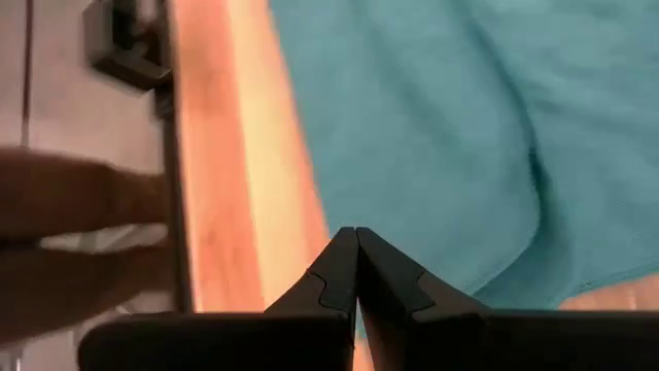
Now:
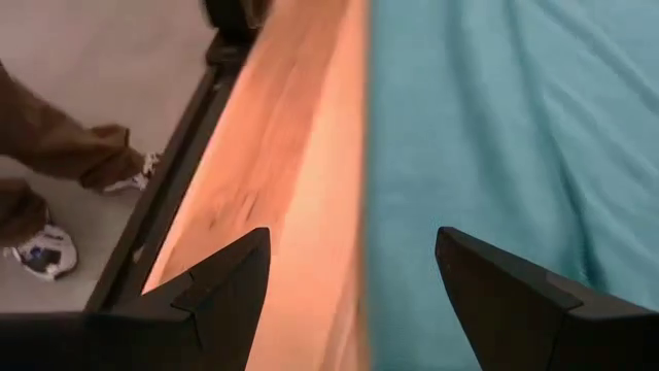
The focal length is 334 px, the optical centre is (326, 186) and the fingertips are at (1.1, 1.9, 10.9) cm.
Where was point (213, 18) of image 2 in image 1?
[141, 88]
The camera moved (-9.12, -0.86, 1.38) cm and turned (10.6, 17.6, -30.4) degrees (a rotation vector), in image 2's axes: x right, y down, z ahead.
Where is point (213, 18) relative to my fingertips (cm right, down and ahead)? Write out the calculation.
Same point in image 1: (141, 88)
Lens distortion: small
With the camera's turn undone = (141, 88) rotated by (-10.6, -17.6, 30.4) degrees = (79, 17)
Parallax in x = 79 − 213 = -134 px
Pixels from centre = 79 − 326 = -247 px
Depth = (focal length × move right − pixels from centre × move ahead) ÷ parallax = (334 × (-9.12) − (-247) × 1.38) ÷ (-134) = (-3046.08 − (-340.86)) ÷ (-134) = -2705.22 ÷ (-134) = 20.2 cm
Right of the camera ≈ -6.9 cm
Down from the camera ≈ -10.3 cm
Offset = (right, down, depth) − fingertips = (-6.9, -10.3, 20.2) − (1.1, 1.9, 10.9) = (-8.0, -12.2, 9.3) cm
Would the fingertips close on that exact spot? no
